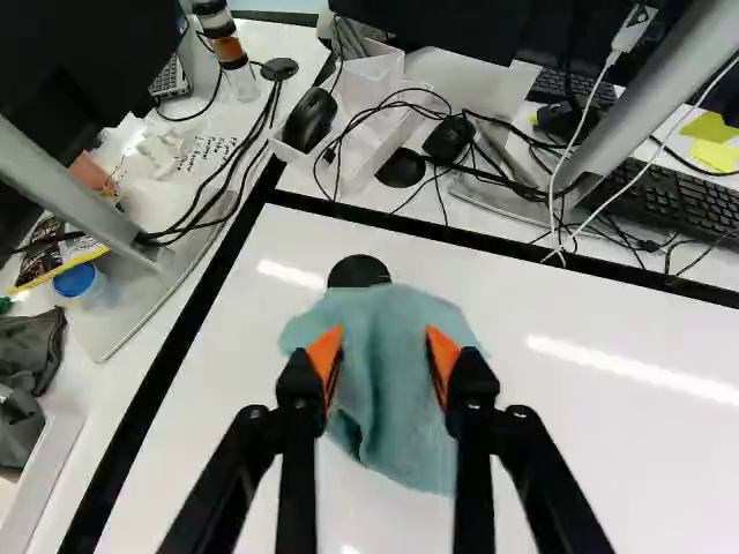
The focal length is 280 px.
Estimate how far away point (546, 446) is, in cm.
10.3
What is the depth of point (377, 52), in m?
0.42
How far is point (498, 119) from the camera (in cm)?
47.7
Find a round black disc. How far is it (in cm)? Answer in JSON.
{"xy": [359, 271], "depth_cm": 38.7}
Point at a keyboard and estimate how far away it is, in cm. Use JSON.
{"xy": [681, 202], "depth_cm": 40.2}
